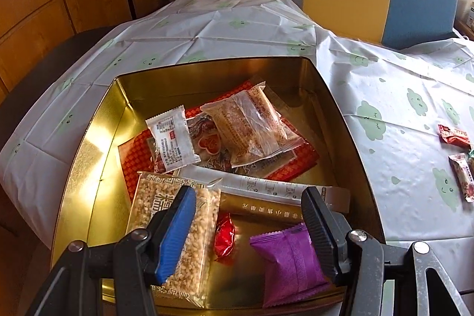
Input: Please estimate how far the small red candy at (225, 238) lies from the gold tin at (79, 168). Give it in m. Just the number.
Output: 0.169
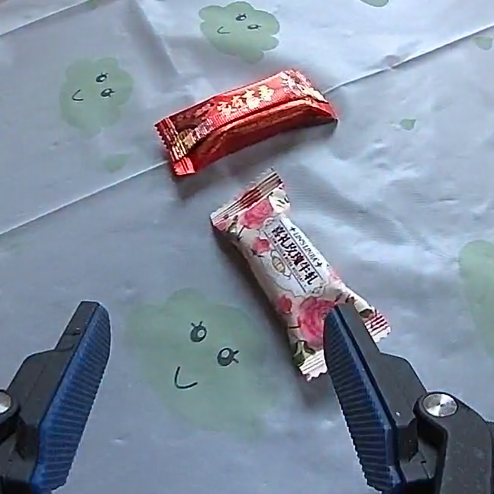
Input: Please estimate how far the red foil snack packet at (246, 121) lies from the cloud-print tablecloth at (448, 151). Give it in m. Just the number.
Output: 0.094
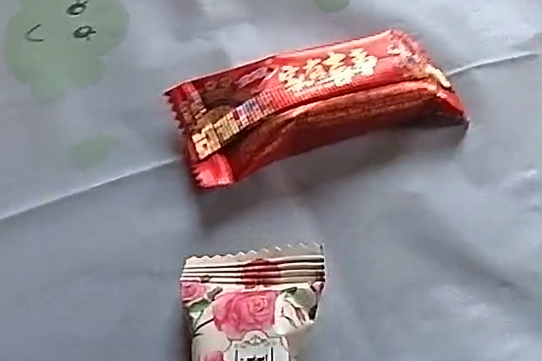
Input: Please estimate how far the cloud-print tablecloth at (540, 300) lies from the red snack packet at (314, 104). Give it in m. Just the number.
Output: 0.076
